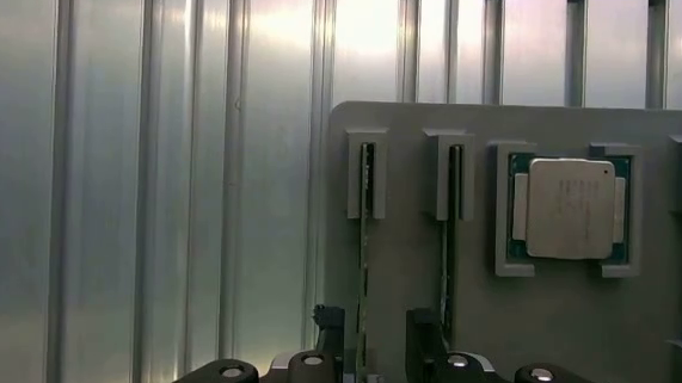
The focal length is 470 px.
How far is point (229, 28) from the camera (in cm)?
22.4
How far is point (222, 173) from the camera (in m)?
0.219
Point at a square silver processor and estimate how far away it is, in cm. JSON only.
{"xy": [570, 212], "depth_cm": 20.1}
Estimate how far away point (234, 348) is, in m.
0.218
